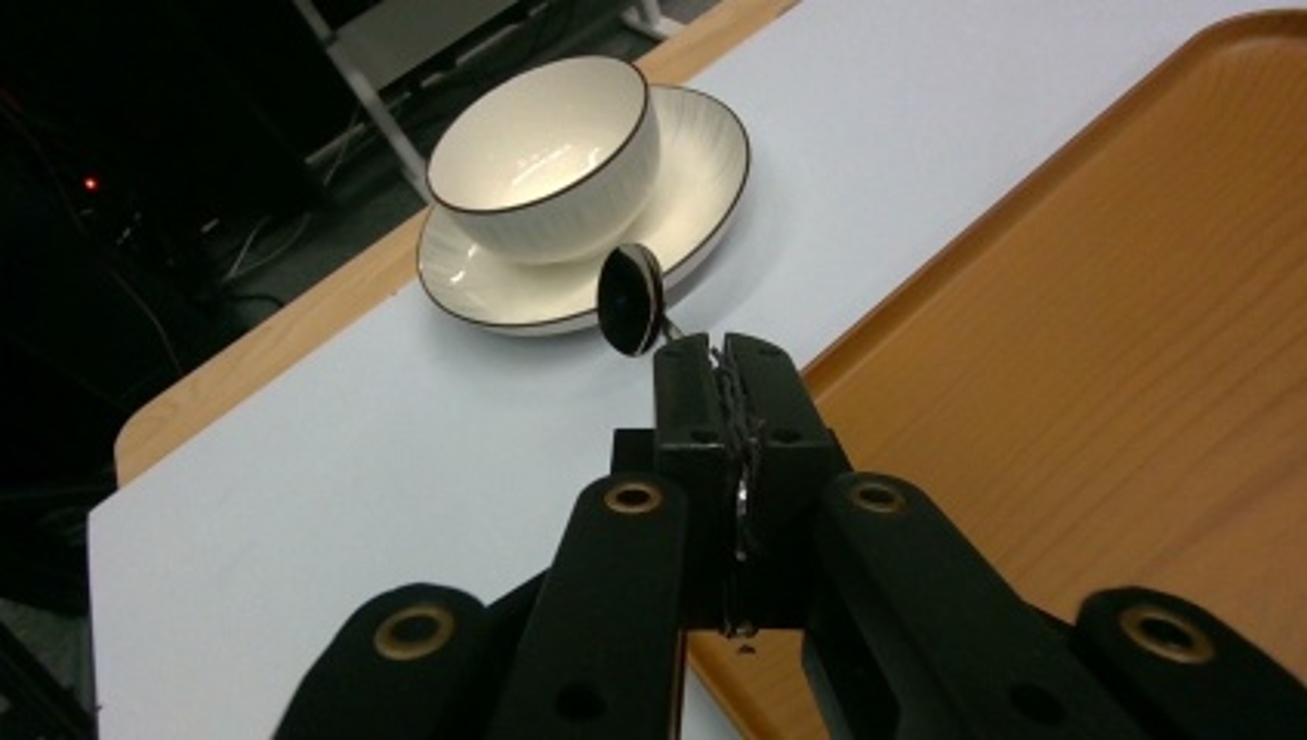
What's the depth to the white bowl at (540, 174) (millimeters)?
That's 359 mm.

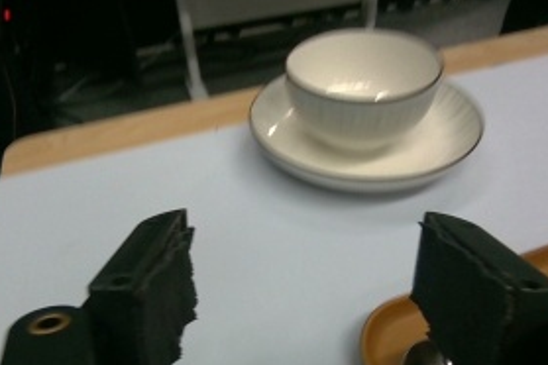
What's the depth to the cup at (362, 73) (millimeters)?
That's 353 mm.

